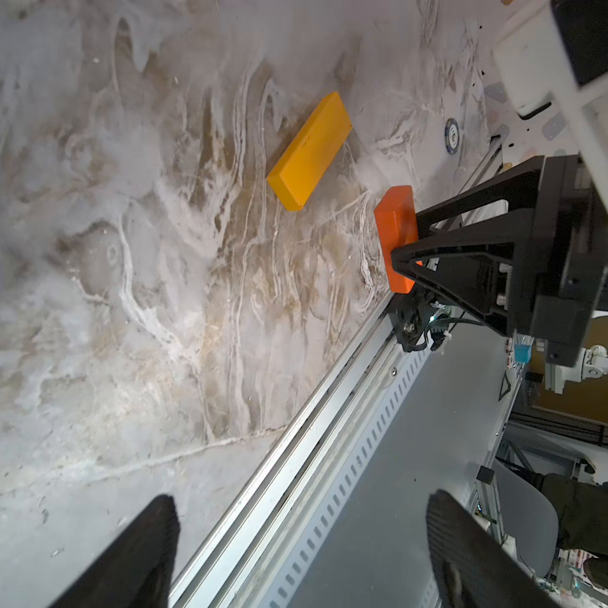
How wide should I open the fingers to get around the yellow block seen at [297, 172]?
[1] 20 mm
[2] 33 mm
[2] 33 mm
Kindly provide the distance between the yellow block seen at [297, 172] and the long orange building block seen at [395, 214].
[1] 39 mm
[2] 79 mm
[2] 79 mm
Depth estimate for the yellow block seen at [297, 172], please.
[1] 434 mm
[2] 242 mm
[2] 242 mm
